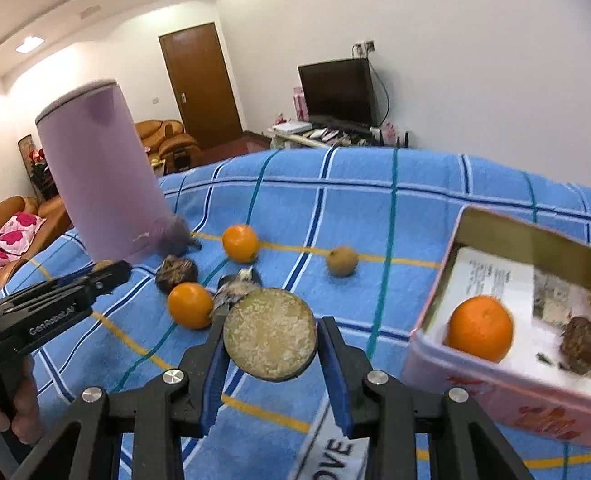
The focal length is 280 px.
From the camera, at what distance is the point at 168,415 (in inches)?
2.22

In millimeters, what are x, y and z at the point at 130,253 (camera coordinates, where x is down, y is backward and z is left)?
(16, -300, 204)

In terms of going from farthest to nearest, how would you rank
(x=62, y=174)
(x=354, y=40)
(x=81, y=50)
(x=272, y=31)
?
(x=81, y=50) → (x=272, y=31) → (x=354, y=40) → (x=62, y=174)

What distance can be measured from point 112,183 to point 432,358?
339 millimetres

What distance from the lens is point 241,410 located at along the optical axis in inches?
5.63

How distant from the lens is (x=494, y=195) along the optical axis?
226 mm

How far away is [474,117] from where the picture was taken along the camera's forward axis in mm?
1038

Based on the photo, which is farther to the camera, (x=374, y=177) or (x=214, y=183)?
(x=214, y=183)

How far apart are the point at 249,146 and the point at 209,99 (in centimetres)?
112.0

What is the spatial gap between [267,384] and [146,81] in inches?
178.83

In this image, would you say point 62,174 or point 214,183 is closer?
point 62,174

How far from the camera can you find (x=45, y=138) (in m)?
0.208

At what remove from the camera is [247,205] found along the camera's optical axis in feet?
1.062

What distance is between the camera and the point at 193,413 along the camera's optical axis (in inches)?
2.43

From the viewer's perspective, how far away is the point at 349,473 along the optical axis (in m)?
0.102

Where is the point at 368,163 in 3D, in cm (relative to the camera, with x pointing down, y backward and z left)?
(-8.4, -29.2, -8.2)

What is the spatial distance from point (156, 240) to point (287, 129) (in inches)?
81.00

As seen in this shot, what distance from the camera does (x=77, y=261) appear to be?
0.327 metres

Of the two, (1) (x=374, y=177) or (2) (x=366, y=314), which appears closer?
(2) (x=366, y=314)

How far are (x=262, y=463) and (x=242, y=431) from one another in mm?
24

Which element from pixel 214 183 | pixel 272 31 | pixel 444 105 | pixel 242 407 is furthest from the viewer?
pixel 272 31

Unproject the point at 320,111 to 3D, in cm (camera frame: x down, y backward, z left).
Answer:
(-98.5, -196.6, -20.4)

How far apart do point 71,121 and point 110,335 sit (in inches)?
9.12
